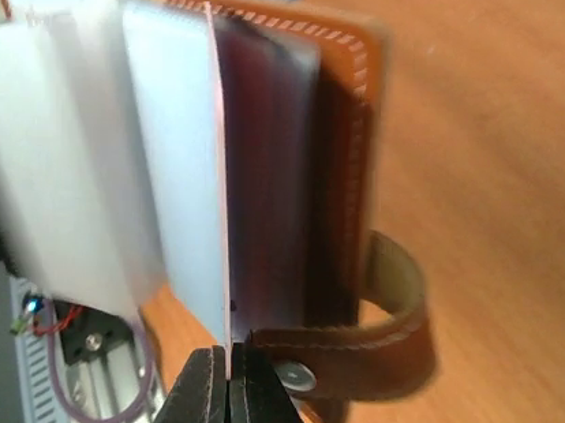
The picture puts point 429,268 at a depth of 17.9 in.
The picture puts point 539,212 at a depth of 17.9 in.
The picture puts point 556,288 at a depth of 16.6 in.
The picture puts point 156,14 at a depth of 4.4 in.
